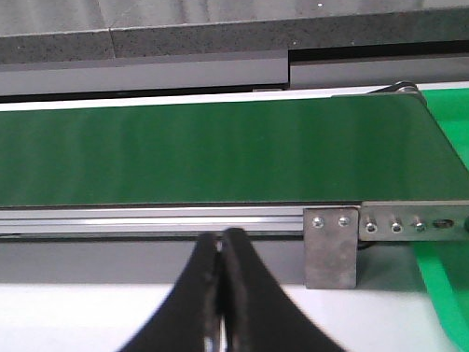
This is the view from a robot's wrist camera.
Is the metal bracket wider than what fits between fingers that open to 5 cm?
no

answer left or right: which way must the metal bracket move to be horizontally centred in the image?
left

